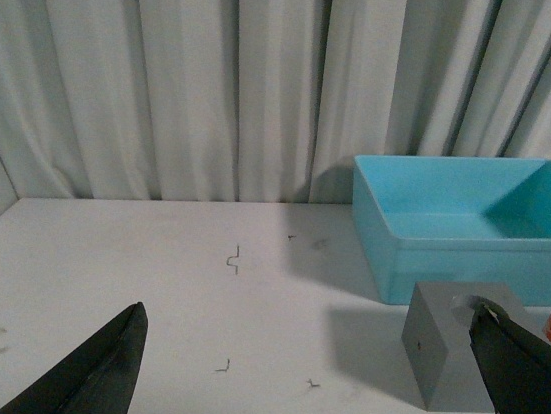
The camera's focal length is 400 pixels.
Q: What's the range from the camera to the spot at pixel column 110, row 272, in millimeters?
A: approx. 519 mm
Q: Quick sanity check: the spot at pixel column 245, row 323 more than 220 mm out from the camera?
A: yes
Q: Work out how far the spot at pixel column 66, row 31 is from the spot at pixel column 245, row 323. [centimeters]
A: approx. 44.8 cm
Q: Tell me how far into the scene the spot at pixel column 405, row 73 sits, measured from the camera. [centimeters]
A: approx. 59.4 cm
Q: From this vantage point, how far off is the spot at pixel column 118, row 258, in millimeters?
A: approx. 546 mm
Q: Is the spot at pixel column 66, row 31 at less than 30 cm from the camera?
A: no
